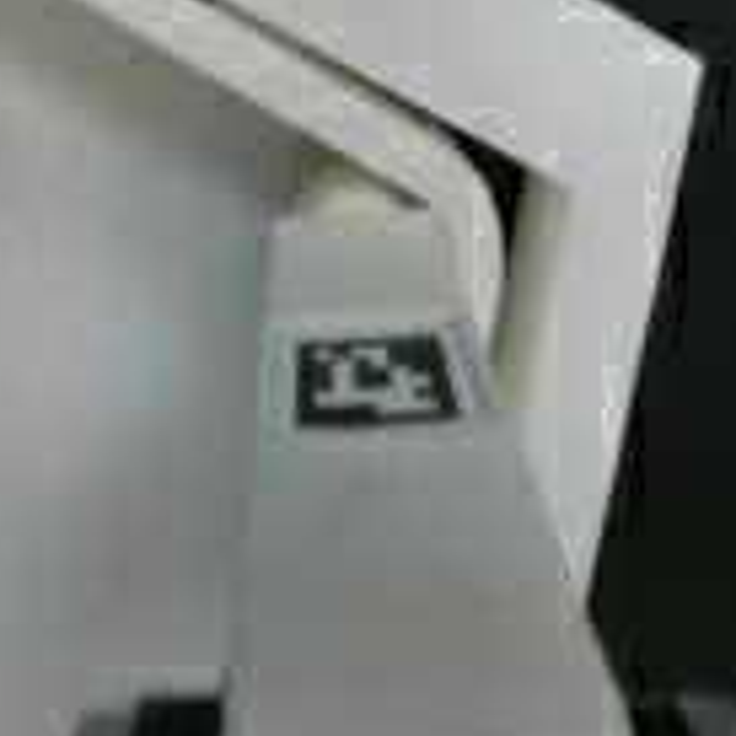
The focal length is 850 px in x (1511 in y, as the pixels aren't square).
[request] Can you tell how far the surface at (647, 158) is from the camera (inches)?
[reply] I'd say 6.5 in.
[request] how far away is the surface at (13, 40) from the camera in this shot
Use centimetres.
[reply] Looks like 17.5 cm.
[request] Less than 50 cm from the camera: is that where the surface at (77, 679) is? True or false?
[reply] True
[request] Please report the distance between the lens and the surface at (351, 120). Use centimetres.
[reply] Depth: 15.8 cm.
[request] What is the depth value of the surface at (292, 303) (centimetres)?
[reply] Roughly 11.3 cm from the viewpoint.
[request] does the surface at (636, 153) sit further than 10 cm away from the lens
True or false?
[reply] True
